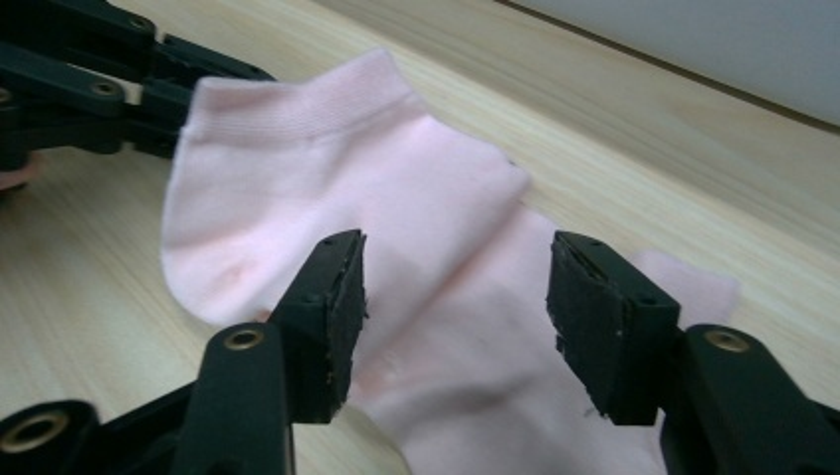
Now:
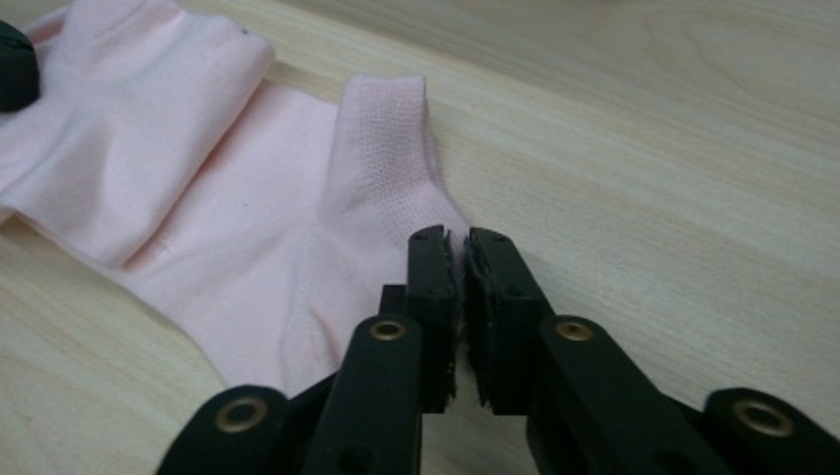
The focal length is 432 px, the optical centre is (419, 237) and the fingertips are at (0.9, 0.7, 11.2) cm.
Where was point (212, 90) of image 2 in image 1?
[474, 212]
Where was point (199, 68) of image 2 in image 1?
[466, 188]
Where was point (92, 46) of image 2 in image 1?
[344, 135]
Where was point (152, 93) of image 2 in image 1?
[411, 201]
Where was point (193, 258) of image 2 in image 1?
[422, 386]
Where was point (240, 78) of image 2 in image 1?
[501, 205]
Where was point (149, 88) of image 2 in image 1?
[409, 195]
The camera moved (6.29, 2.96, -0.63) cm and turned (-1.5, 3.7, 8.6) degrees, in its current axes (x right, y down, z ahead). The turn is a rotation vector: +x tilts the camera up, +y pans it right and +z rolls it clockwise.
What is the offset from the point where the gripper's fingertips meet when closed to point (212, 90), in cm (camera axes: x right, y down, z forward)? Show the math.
Match in image 1: (474, 212)
Lens distortion: small
Corrected for the turn = (474, 212) rotated by (1.5, -3.7, -8.6) degrees = (441, 195)
Shift in x = 441 - 212 = 229 px
Pixels from centre = 441 - 419 = 22 px
Depth = (focal length * move right - pixels from centre * move ahead) / shift = (432 * 6.29 - 22 * (-0.63)) / 229 = (2717.28 - (-13.86)) / 229 = 2731.14 / 229 = 11.9 cm
Right of the camera = (x - centre x) * depth / focal length = (212 - 419) * 11.9 / 432 = -5.7 cm
Down from the camera = (y - centre y) * depth / focal length = (90 - 237) * 11.9 / 432 = -4.0 cm
Offset = (right, down, depth) - fingertips = (-5.7, -4.0, 11.9) - (0.9, 0.7, 11.2) = (-6.6, -4.7, 0.7) cm
Would the fingertips close on that exact spot? no
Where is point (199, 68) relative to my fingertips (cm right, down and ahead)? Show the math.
Match in image 1: (466, 188)
Lens distortion: small
Corrected for the turn = (466, 188) rotated by (1.5, -3.7, -8.6) degrees = (429, 172)
Shift in x = 429 - 199 = 230 px
Pixels from centre = 429 - 419 = 10 px
Depth = (focal length * move right - pixels from centre * move ahead) / shift = (432 * 6.29 - 10 * (-0.63)) / 230 = (2717.28 - (-6.3)) / 230 = 2723.58 / 230 = 11.8 cm
Right of the camera = (x - centre x) * depth / focal length = (199 - 419) * 11.8 / 432 = -6.0 cm
Down from the camera = (y - centre y) * depth / focal length = (68 - 237) * 11.8 / 432 = -4.6 cm
Offset = (right, down, depth) - fingertips = (-6.0, -4.6, 11.8) - (0.9, 0.7, 11.2) = (-6.9, -5.3, 0.6) cm
Would the fingertips close on that exact spot? no
